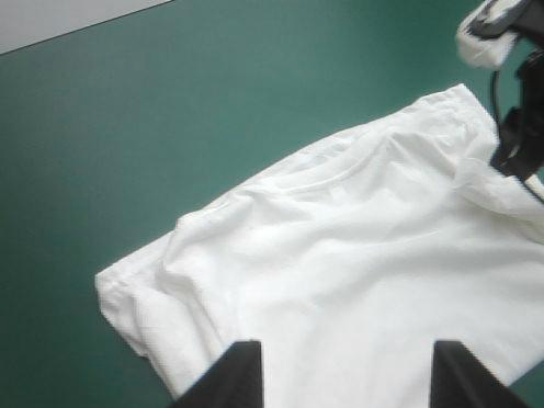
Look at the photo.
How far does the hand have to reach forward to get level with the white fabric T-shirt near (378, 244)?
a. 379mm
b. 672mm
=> a
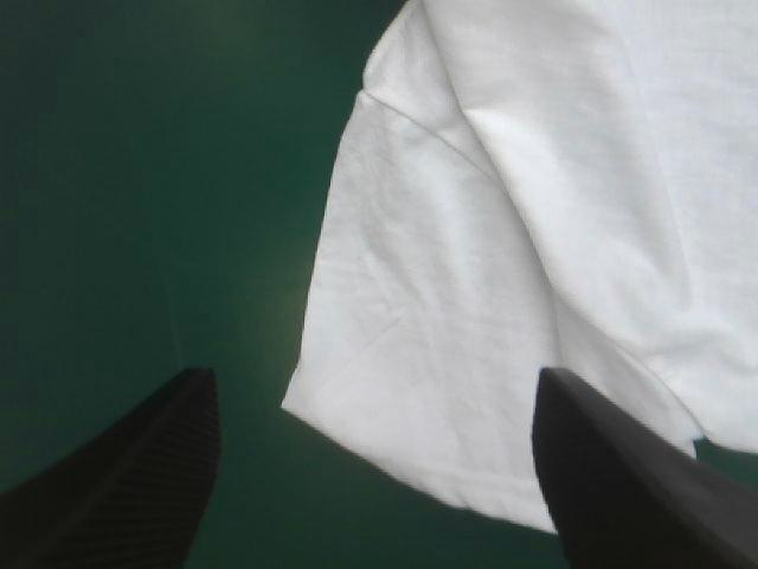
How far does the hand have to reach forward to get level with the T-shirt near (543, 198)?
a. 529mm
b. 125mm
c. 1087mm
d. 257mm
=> b
